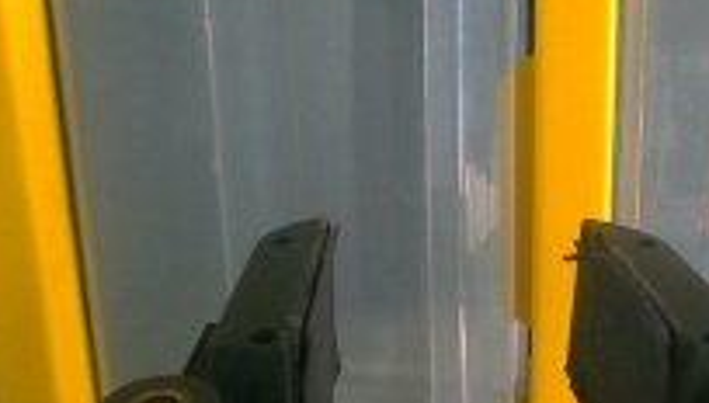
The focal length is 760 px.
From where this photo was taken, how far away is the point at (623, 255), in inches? Approximately 3.5 inches
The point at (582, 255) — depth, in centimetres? Approximately 10.4 centimetres
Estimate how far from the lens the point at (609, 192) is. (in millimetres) Approximately 116 millimetres
